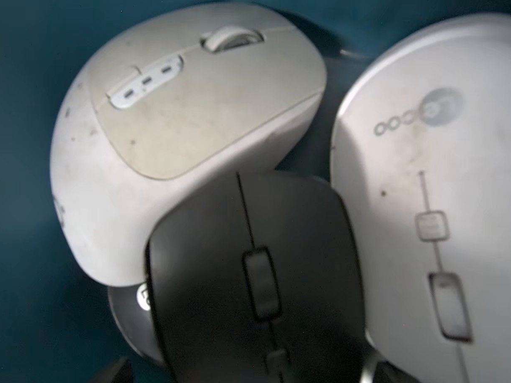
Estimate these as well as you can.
Along the camera's viewing axis, the white mouse at column 475, row 228 is 6.8 cm out.
From one end to the other, the cream mouse at column 179, row 132 is roughly 9.2 cm.
The cream mouse at column 179, row 132 appears at a camera distance of 7.6 cm.
